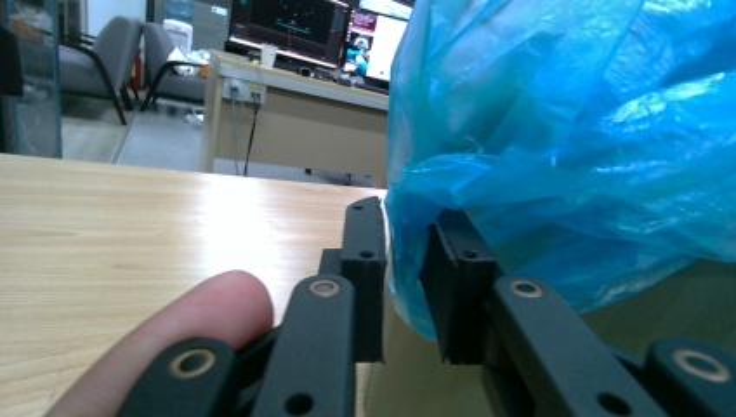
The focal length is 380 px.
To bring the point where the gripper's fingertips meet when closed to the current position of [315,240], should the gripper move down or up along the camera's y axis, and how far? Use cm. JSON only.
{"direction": "down", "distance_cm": 2.9}

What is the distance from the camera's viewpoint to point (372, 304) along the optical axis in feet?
0.260

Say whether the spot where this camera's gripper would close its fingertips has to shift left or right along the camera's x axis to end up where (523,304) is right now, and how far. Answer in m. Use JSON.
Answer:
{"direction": "right", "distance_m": 0.018}

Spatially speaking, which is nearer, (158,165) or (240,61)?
(240,61)

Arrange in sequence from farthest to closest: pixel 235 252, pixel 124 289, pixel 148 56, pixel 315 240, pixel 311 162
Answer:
pixel 148 56 > pixel 311 162 > pixel 315 240 > pixel 235 252 > pixel 124 289

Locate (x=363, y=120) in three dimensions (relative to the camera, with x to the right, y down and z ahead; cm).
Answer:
(-1.9, -42.5, 182.6)

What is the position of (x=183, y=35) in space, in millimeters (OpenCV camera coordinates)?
(-1842, -1727, 3736)

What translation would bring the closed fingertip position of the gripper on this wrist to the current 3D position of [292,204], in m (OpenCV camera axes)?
(-0.111, -0.013, 0.398)

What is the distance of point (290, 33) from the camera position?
6.360ft

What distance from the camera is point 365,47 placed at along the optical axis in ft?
6.998

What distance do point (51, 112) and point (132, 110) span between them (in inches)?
74.77

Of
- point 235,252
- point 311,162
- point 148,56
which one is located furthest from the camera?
point 148,56

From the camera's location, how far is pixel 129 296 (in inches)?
10.77

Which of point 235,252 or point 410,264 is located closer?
point 410,264

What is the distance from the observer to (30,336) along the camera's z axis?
22.2cm

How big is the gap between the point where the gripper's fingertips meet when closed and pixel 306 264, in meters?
0.276

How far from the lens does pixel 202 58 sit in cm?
344.4

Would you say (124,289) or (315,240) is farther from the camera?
(315,240)

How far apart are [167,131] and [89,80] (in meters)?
0.571

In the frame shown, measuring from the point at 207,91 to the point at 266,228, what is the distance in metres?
1.567

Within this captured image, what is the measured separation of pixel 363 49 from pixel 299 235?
1.946 meters

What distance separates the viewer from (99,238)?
1.074ft

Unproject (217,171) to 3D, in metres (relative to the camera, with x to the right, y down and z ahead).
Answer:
(-0.686, -0.172, 1.724)

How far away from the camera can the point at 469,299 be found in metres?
0.076

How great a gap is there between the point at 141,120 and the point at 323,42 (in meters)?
1.841

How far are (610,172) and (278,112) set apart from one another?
165.8cm

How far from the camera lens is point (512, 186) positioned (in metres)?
0.090
